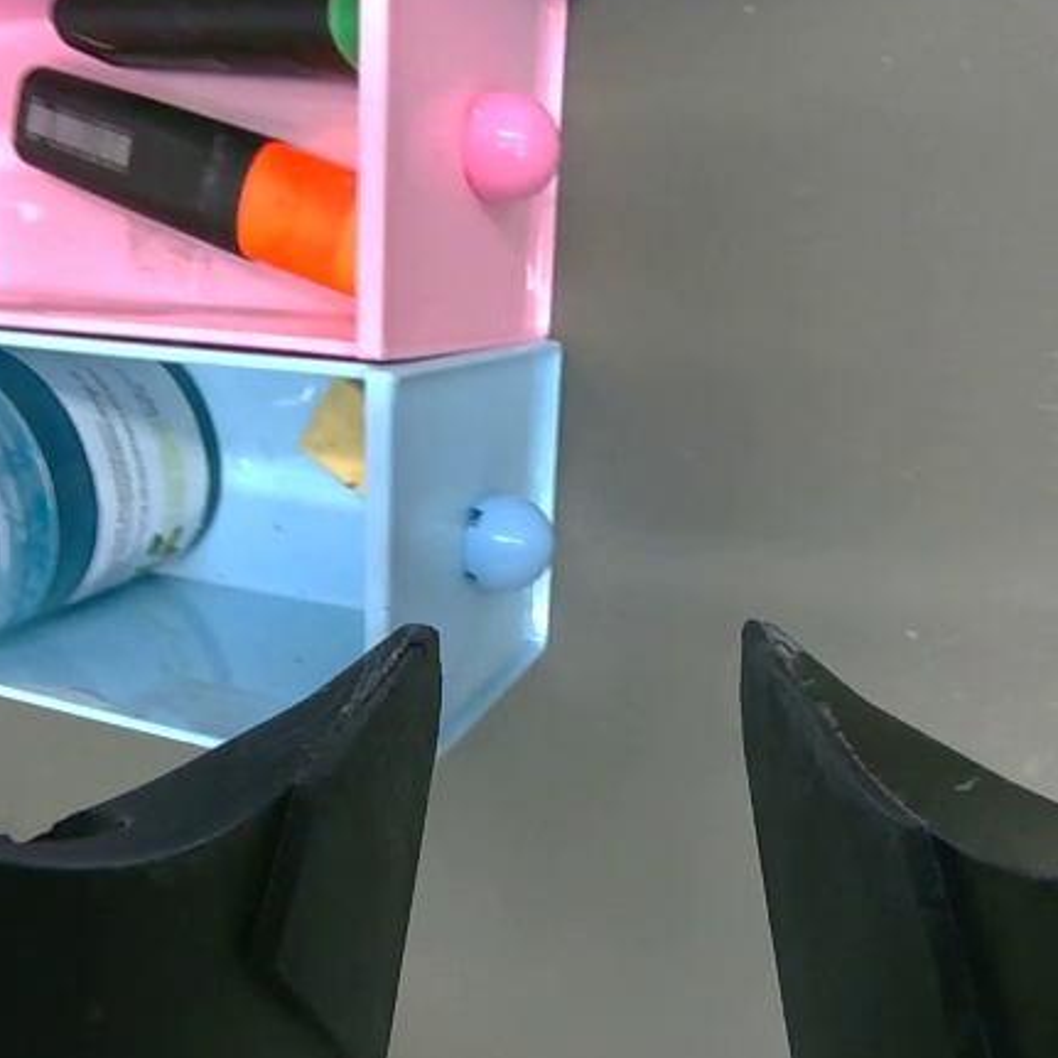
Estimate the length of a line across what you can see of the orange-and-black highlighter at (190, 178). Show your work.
Physical size: about 2.6 cm
Edges: (174, 227), (212, 118)
Apparent size = sqrt((212 - 174)^2 + (227 - 118)^2) = 115 px
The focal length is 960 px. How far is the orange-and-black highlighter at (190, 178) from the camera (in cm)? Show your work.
Depth = focal length * physical size / apparent size = 960 * 2.6 / 115 = 21.7 cm
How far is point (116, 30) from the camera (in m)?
0.214
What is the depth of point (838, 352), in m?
0.196
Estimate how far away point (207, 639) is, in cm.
21.8
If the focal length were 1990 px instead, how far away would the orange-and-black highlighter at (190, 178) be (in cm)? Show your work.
Depth = focal length * physical size / apparent size = 1990 * 2.6 / 115 = 45.0 cm
